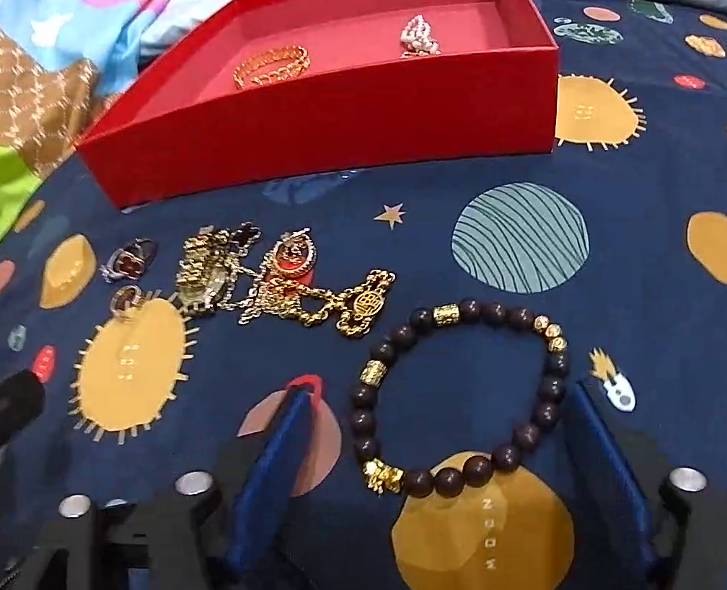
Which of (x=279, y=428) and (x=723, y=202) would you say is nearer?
(x=279, y=428)

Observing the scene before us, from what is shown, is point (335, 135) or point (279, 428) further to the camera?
point (335, 135)

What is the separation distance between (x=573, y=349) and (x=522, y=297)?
0.025m

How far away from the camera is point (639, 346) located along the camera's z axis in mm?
116

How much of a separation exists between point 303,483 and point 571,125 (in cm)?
18.8

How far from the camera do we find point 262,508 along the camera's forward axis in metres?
0.081

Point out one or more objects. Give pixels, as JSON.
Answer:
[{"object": "bead bracelet", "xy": [459, 393]}]

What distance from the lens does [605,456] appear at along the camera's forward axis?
0.256 ft

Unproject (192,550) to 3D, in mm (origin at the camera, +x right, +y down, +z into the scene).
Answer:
(-29, 41, 60)

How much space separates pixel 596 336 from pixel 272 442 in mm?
97

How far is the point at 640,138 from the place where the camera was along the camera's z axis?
6.66 inches

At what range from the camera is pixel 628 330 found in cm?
12.0

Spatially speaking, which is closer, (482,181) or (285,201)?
(482,181)

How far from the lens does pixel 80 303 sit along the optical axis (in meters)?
0.196

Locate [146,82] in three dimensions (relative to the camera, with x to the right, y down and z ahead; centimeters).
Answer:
(-15.0, -13.6, 24.7)

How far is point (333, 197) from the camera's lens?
18.3cm

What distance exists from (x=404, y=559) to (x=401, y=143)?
0.153 metres

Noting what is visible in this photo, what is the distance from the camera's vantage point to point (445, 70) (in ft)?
0.484
